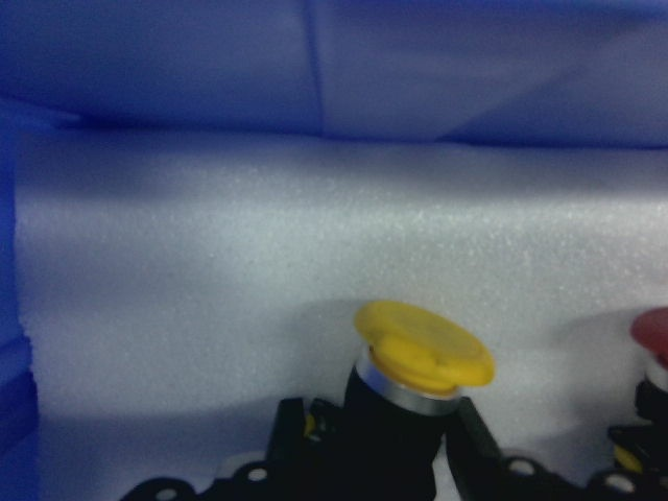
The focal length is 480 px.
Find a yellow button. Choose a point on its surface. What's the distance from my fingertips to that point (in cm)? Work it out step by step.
Where the fingertips would meet: at (374, 425), depth: about 16.0 cm
Yellow button: at (421, 349), depth: about 12.8 cm
Ahead = object depth - fingertip depth = 12.8 - 16.0 = -3.2 cm
Right of the fingertips: about 1.0 cm
Down from the fingertips: about -3.2 cm
Total distance = sqrt(ahead^2 + right^2 + down^2) = sqrt((-3.2)^2 + 1.0^2 + (-3.2)^2) = 4.6 cm
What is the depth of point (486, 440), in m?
0.126
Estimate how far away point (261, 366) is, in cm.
15.7
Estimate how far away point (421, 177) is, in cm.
14.7
